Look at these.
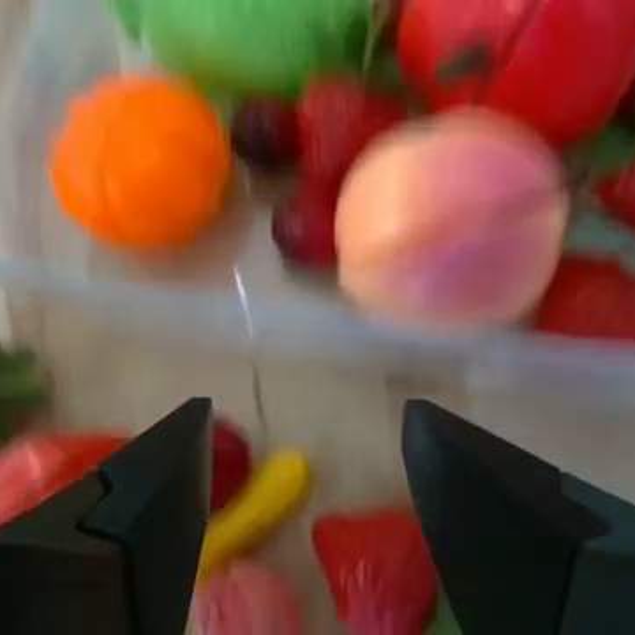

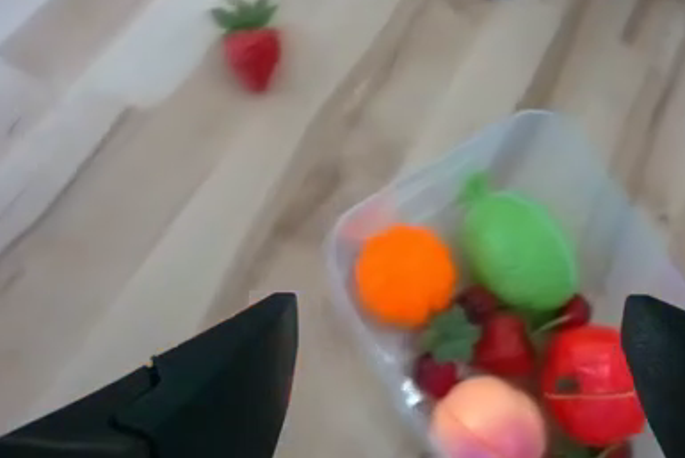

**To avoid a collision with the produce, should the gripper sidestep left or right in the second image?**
left

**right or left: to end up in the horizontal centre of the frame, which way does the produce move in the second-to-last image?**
right

